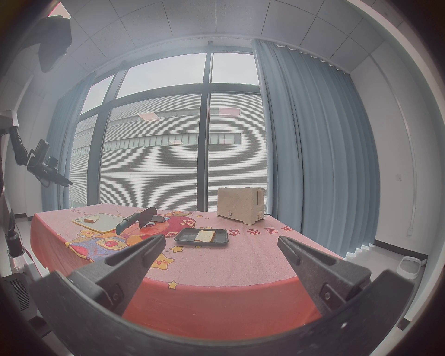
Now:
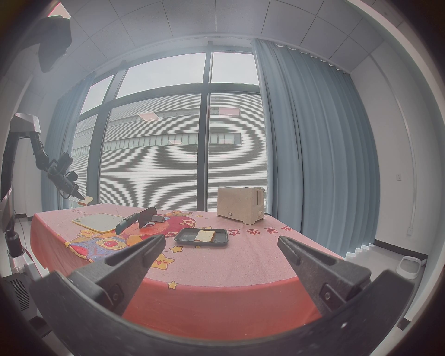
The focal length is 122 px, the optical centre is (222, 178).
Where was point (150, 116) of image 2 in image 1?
[150, 117]
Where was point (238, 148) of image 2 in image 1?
[238, 148]
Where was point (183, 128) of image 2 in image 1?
[184, 129]
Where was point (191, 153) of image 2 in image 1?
[191, 153]
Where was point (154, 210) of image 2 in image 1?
[154, 210]
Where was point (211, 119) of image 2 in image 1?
[211, 120]
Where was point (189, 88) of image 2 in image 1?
[190, 88]
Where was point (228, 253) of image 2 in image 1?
[228, 253]
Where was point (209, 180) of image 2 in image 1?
[210, 181]
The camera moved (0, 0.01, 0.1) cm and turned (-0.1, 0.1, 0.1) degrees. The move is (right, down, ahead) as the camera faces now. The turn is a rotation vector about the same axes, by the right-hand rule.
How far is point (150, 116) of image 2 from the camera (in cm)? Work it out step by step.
In image 1: (150, 117)
Lens distortion: too large to triangulate
Depth by eye ≈ 115.1 cm
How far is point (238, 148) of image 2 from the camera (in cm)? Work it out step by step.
In image 1: (238, 148)
Lens distortion: small
With the camera's turn undone = (238, 148) rotated by (0.1, -0.1, -0.1) degrees = (238, 148)
Parallax in x = 238 - 238 = 0 px, too small to triangulate
Depth by eye ≈ 111.9 cm
